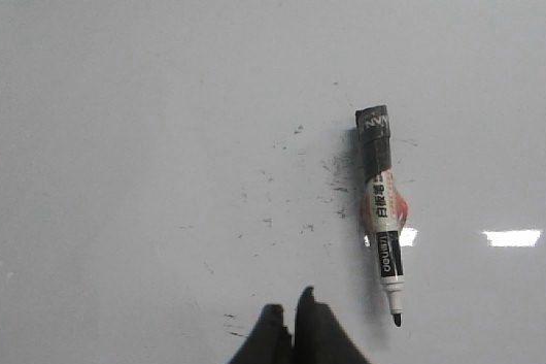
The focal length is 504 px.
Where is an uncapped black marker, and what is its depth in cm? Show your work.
Location: (381, 218)
Opposite edges: (372, 107), (394, 320)
Apparent size = √((394 − 372)² + (320 − 107)²) = 214 px
True size ≈ 13.9 cm
Distance = focal length × true size / apparent size = 504 × 13.9 / 214 = 32.7 cm
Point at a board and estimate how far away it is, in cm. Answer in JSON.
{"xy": [102, 156], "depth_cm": 38.1}
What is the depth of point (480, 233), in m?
0.345
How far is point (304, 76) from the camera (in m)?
0.372
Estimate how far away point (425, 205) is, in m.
0.351
